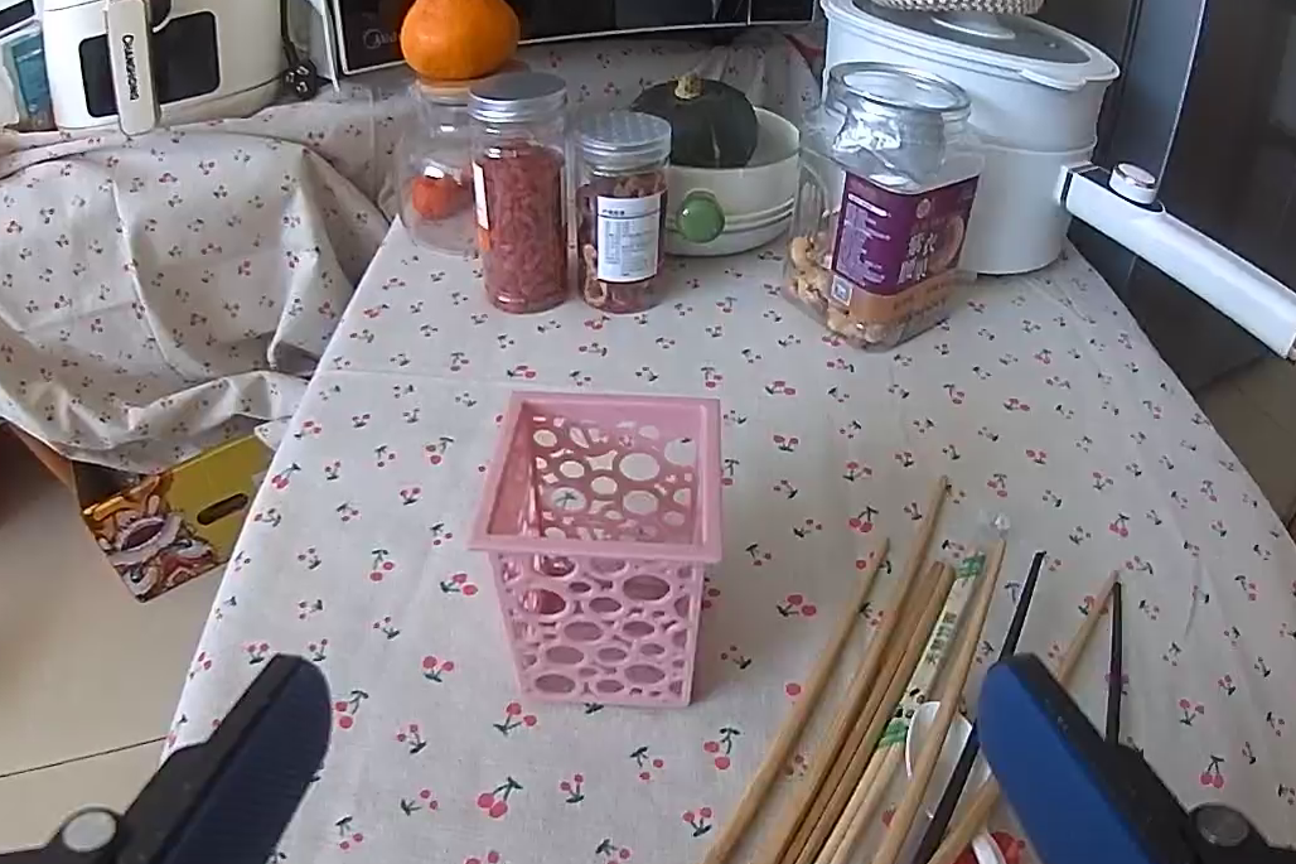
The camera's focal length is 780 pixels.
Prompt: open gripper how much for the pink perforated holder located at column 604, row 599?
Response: 3 inches

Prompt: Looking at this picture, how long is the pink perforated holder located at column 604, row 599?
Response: 5 inches

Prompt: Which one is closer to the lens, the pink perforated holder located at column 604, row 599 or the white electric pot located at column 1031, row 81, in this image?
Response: the pink perforated holder

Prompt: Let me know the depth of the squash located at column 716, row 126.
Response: 20 inches

